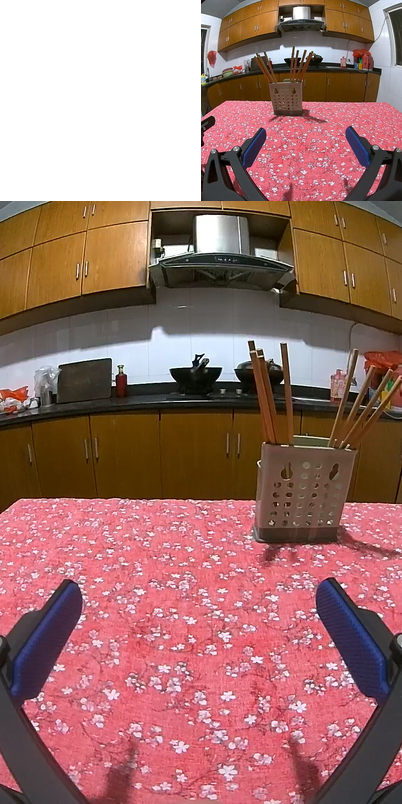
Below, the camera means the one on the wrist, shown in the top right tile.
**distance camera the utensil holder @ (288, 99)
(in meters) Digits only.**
0.389

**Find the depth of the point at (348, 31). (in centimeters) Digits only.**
131.6

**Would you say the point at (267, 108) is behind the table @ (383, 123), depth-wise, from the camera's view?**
yes

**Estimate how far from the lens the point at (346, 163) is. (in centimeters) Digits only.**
17.9

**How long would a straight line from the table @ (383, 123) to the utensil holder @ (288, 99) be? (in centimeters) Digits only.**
43.8

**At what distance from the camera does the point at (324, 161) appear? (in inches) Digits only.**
7.7

